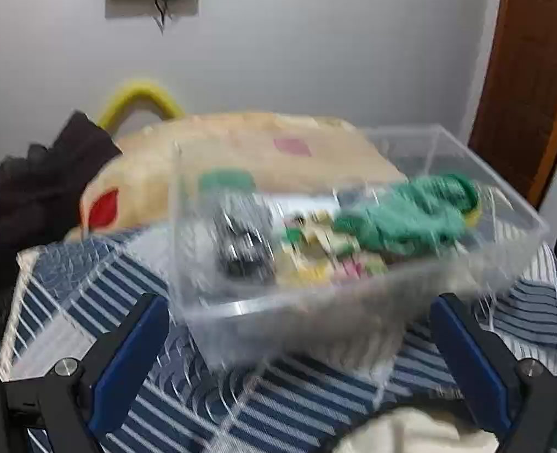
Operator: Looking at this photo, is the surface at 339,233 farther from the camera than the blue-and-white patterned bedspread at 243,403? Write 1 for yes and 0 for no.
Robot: 1
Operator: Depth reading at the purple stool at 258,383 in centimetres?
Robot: not found
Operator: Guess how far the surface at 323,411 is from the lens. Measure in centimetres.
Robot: 17.5
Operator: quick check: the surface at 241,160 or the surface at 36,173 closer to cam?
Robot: surface at 241,160
